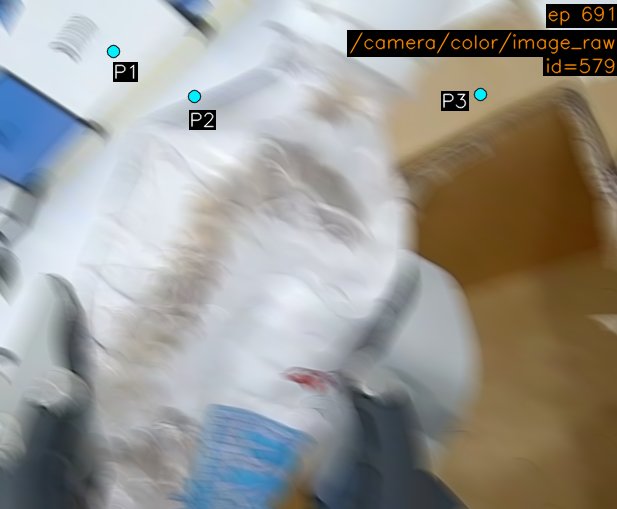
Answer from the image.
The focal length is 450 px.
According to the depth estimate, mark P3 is 1 ft from the camera.
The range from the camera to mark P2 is 9 ft.
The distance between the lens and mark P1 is 10 ft.
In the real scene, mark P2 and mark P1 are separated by 4 ft, point to point.
